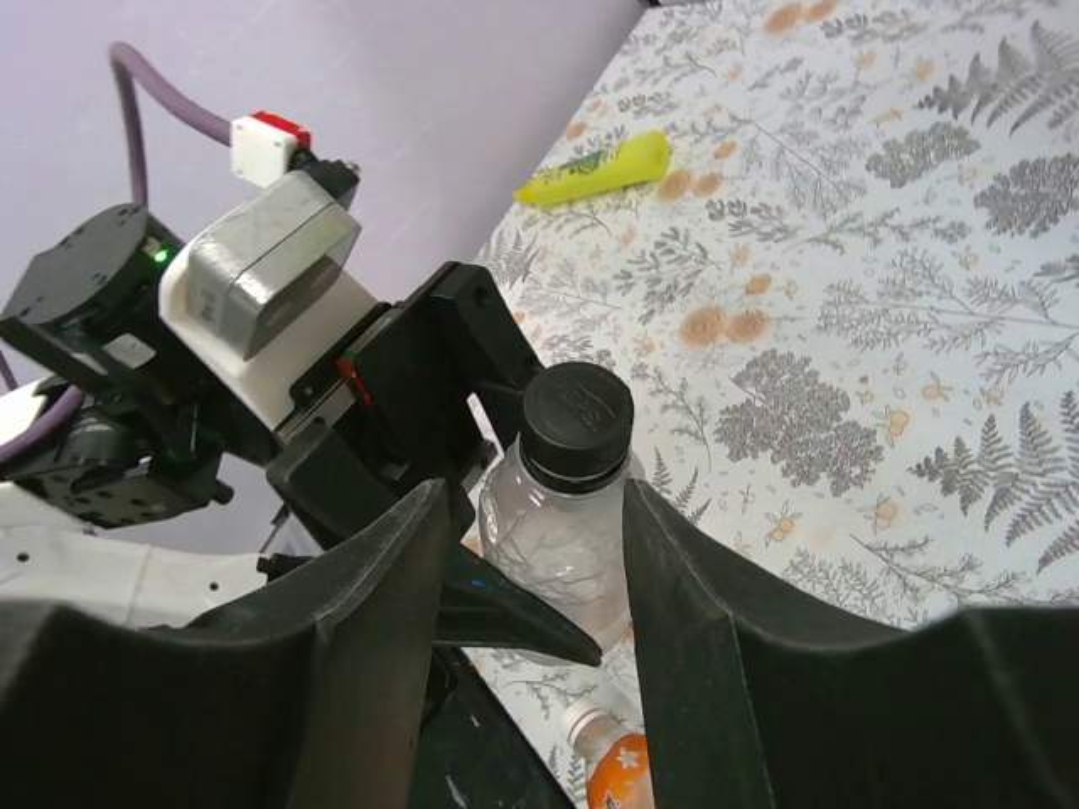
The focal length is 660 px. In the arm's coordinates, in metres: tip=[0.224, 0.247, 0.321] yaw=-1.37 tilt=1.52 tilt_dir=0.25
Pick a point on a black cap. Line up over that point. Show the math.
Black cap: at (579, 405)
Where the gripper would land: (905, 717)
Gap right in the picture ≈ 0.005 m (measured parallel to the ground, though from here the point appears left of the landing spot)
Gap up in the picture ≈ 0.031 m
Picture right, in the arm's axes = (cos(yaw), sin(yaw)) = (cos(-1.37), sin(-1.37)) = (0.199, -0.980)
Picture up, in the arm's axes = (-sin(yaw), cos(yaw)) = (0.980, 0.199)
Move = gap right · picture right + gap up · picture up = 0.005 · (0.199, -0.980) + 0.031 · (0.980, 0.199) = (0.031, 0.001) m
Goal = tip + move = (0.224, 0.247) + (0.031, 0.001) = (0.255, 0.248) m
Length of the move = √(0.031² + 0.001²) = 0.031 m
Lined up to begin with (within 0.02 m)? 0.031 ≥ 0.02, so no
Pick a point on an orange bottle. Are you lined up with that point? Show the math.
Orange bottle: at (616, 750)
Where the gripper would land: (905, 717)
Gap right in the picture ≈ -0.141 m
Gap up in the picture ≈ -0.009 m
Picture right, in the arm's axes = (cos(yaw), sin(yaw)) = (cos(-1.37), sin(-1.37)) = (0.199, -0.980)
Picture up, in the arm's axes = (-sin(yaw), cos(yaw)) = (0.980, 0.199)
Move = gap right · picture right + gap up · picture up = -0.141 · (0.199, -0.980) + (-0.009) · (0.980, 0.199) = (-0.037, 0.136) m
Goal = tip + move = (0.224, 0.247) + (-0.037, 0.136) = (0.187, 0.383) m
Length of the move = √((-0.037)² + 0.136²) = 0.141 m
Lined up (within 0.02 m)? 0.141 ≥ 0.02, so no
